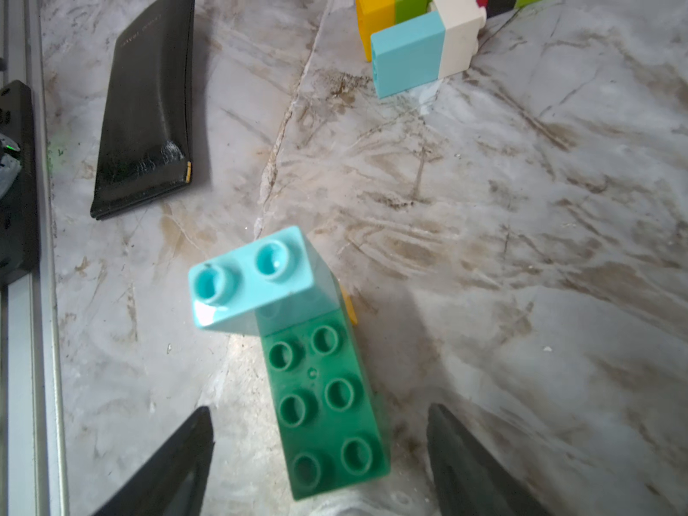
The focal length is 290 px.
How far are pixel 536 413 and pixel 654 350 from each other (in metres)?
0.06

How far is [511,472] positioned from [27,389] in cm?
28.4

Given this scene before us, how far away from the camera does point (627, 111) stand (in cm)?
16.6

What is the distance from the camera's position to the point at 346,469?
0.09 meters

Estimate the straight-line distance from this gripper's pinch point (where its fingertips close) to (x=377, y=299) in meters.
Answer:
0.07

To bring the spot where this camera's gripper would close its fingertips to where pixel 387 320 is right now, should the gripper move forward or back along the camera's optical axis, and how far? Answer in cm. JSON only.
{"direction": "forward", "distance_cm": 5.9}

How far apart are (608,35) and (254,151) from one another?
0.726ft

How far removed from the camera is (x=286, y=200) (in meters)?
0.18

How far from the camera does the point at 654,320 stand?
13.8cm

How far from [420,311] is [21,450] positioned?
10.04 inches

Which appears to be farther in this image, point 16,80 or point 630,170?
point 16,80

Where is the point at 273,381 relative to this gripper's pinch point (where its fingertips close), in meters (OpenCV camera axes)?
(-0.018, -0.010, 0.006)

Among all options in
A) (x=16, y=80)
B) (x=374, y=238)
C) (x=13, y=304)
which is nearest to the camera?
(x=374, y=238)

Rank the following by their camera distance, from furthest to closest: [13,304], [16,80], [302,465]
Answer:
[16,80]
[13,304]
[302,465]

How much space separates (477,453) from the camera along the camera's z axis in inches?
2.97

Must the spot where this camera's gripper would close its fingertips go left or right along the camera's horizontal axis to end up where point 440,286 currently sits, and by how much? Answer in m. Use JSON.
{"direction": "right", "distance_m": 0.056}

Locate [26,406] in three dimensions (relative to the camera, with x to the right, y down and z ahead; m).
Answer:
(-0.206, 0.090, 0.172)

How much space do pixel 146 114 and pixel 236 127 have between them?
0.07 m

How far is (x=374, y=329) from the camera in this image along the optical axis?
154 mm

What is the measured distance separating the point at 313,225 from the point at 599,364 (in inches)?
5.89

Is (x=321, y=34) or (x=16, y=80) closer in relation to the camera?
(x=321, y=34)

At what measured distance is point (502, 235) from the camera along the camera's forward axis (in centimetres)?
15.8

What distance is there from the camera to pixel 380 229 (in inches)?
6.64

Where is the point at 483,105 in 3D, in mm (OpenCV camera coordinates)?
(83, -85, 180)

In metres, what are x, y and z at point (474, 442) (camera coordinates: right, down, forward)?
(0.034, 0.045, 0.079)

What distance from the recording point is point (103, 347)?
0.574ft
